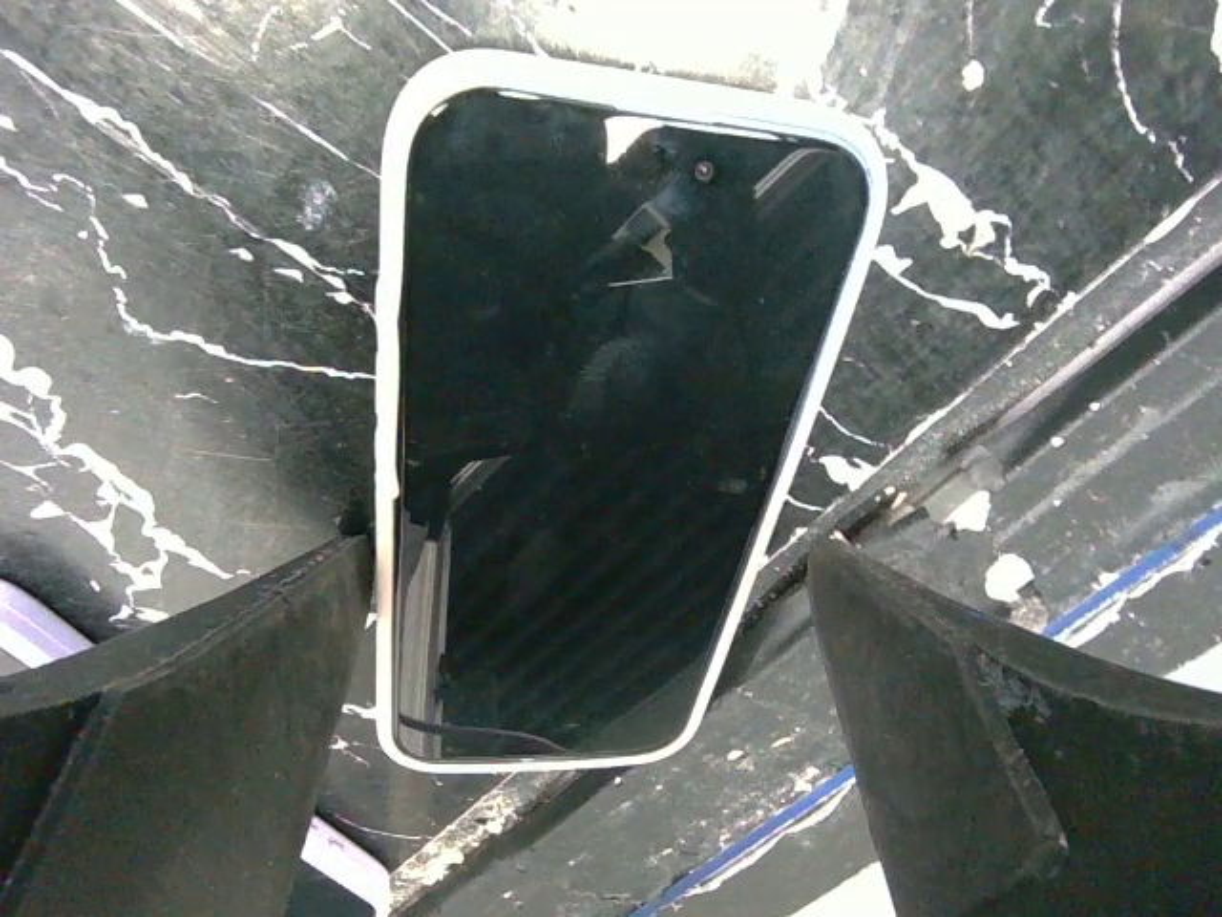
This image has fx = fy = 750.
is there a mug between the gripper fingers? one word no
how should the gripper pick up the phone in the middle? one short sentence Close gently on its two long side edges and avoid pressing on the glass.
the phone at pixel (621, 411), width 77 millimetres
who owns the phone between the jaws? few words can't tell from photo
